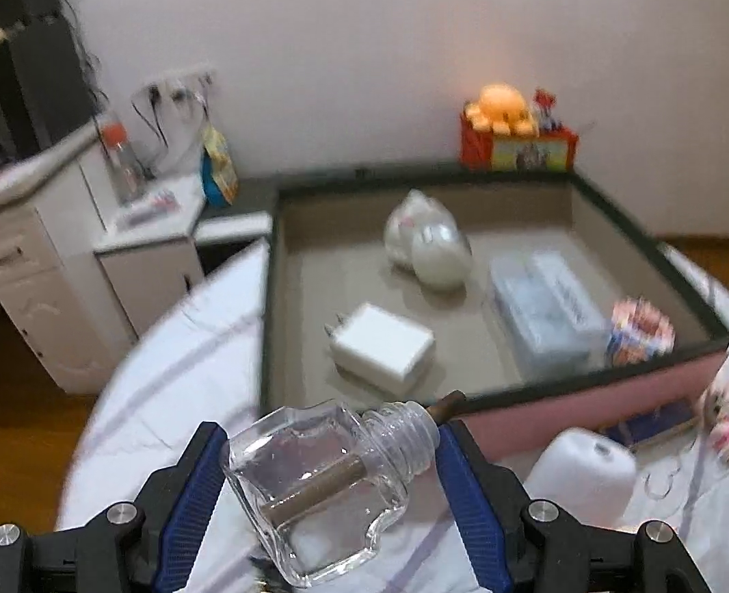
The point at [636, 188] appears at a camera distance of 57.1 inches.
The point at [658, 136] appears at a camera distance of 51.4 inches.
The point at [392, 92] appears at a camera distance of 46.8 inches.
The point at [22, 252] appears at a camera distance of 30.7 inches.
